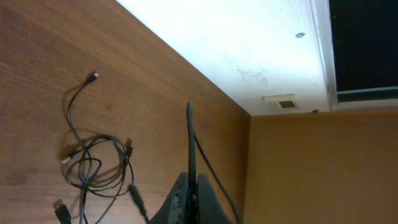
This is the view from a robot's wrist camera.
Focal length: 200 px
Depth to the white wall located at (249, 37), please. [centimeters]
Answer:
approximately 51.6 centimeters
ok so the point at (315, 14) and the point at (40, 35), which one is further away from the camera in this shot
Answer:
the point at (315, 14)
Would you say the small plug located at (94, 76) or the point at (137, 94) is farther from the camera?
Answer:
the point at (137, 94)
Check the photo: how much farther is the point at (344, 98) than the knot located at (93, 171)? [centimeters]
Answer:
approximately 50.9 centimeters
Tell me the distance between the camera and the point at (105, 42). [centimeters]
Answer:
approximately 43.0 centimeters
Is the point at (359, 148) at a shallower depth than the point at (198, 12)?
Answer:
no
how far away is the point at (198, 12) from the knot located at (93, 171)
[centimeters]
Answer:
approximately 40.6 centimeters
